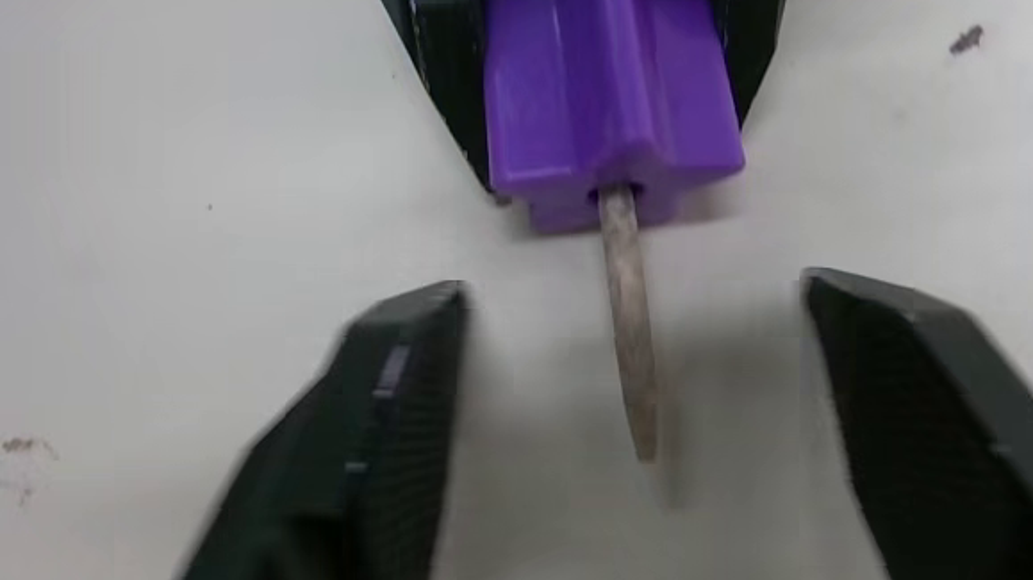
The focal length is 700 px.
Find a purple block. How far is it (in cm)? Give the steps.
Location: (603, 72)
Edge pixels: (486, 86), (724, 65)
Span in the image = sqrt((724 - 486)**2 + (86 - 65)**2) = 239 px
True span ~ 3.2 cm
Depth = focal length * true span / span in the image = 700 * 3.2 / 239 = 9.4 cm
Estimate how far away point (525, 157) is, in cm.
8.9
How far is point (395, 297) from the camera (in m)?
0.10
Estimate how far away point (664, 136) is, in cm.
8.8
